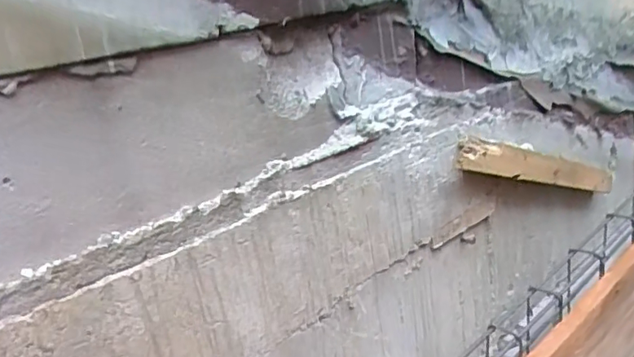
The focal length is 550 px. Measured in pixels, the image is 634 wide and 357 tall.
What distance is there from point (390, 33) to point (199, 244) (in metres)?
0.470

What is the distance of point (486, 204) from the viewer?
3.719 feet

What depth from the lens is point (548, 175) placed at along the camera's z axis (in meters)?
1.238

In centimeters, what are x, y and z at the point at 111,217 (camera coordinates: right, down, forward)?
(-23.1, 4.3, 62.0)

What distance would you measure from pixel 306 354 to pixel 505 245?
63.1cm

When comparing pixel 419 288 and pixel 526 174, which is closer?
pixel 419 288

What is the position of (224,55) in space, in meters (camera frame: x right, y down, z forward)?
(-0.114, -0.153, 0.682)

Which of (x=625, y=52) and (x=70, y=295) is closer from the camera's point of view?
(x=70, y=295)

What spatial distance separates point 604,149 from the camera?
1539 mm

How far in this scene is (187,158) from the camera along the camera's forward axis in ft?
2.208

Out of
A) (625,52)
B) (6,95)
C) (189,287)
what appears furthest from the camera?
(625,52)

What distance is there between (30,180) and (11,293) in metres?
0.112

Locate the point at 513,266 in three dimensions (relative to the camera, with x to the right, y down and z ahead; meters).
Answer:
(0.465, 0.209, 1.305)

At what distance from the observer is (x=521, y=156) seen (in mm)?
1137

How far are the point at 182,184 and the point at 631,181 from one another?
1.458 m

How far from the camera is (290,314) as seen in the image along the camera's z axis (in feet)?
2.567

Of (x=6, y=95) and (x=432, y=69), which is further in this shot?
(x=432, y=69)

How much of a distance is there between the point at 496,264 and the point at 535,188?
193 millimetres

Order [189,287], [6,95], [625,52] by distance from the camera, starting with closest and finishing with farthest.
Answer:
[6,95] < [189,287] < [625,52]

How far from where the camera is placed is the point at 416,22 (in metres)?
0.939

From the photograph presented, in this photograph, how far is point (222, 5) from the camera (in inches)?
25.34

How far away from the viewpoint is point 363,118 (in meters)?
0.857

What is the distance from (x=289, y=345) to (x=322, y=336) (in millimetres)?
66
